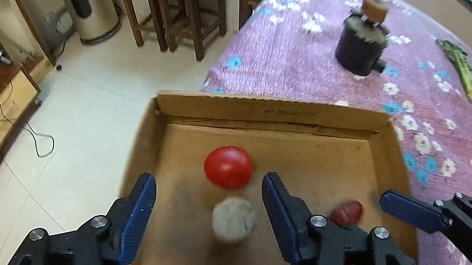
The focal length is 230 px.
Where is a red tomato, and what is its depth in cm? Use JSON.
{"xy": [229, 165], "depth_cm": 14.2}
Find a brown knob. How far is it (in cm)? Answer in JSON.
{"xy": [376, 9], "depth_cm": 17.9}
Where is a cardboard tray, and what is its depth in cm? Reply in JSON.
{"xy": [333, 155], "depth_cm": 17.1}
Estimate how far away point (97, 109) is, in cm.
120.8
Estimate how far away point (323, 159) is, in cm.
17.0
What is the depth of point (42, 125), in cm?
116.3
